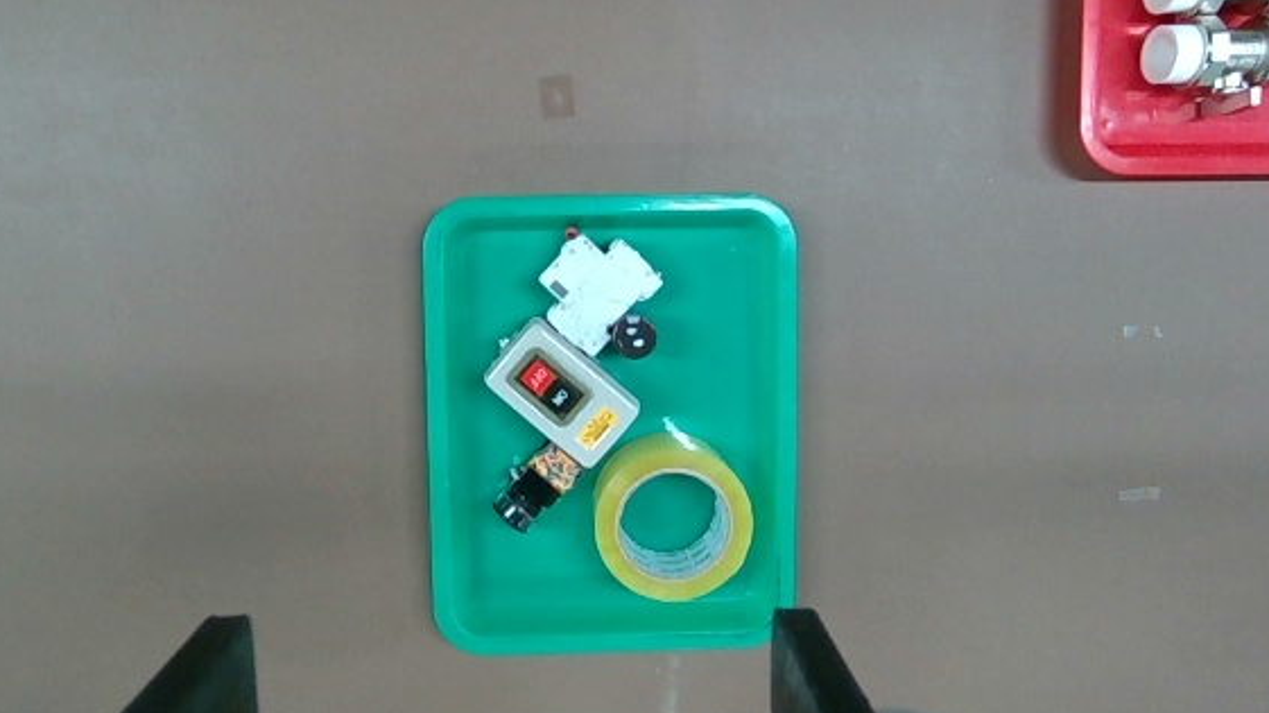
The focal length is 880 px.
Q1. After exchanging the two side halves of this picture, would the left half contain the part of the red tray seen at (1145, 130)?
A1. Yes

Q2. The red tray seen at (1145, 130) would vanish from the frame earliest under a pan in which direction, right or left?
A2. Left

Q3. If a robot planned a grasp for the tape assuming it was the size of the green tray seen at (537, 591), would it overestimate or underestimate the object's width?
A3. Overestimate

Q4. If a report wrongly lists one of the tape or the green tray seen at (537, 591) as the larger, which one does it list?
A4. The tape

